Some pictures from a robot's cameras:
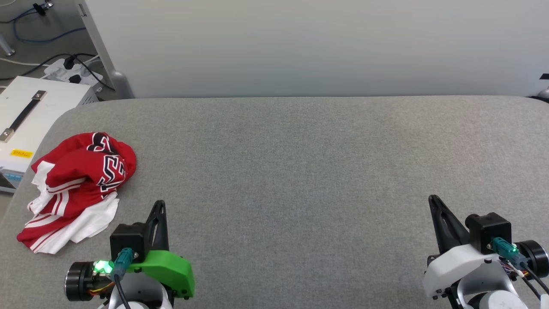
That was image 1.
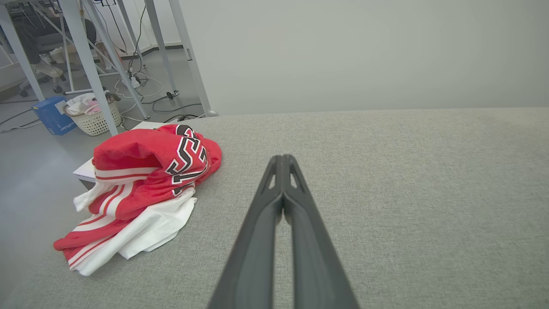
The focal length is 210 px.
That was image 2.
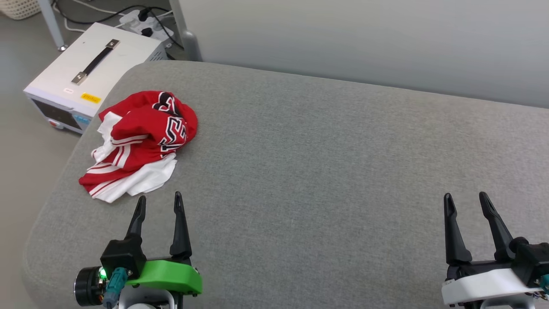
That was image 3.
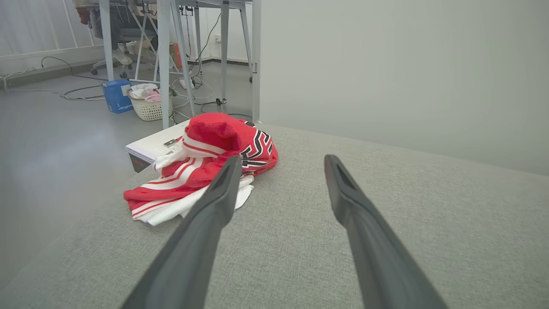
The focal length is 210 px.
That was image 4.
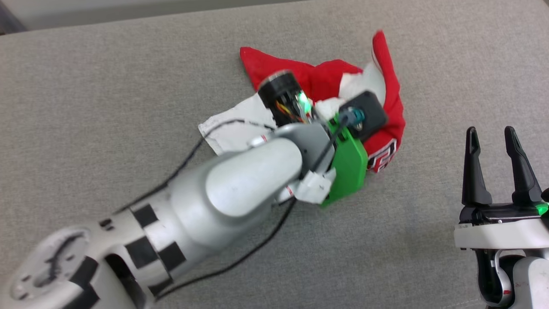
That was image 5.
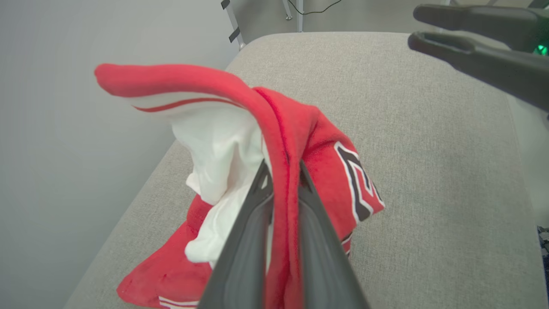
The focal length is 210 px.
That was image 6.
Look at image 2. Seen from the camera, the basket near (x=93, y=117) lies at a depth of 110 centimeters.
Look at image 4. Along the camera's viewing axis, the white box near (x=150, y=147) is 74 centimeters out.
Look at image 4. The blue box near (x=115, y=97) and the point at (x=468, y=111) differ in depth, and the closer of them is the point at (x=468, y=111).
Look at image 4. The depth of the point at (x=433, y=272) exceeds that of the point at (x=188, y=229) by 14 centimeters.
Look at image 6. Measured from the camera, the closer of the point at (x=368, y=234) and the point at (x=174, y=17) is the point at (x=368, y=234).
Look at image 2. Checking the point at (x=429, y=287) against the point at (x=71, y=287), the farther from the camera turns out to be the point at (x=71, y=287).
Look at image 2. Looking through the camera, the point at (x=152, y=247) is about 23 centimeters away.
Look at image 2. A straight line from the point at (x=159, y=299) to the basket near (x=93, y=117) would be 129 centimeters long.
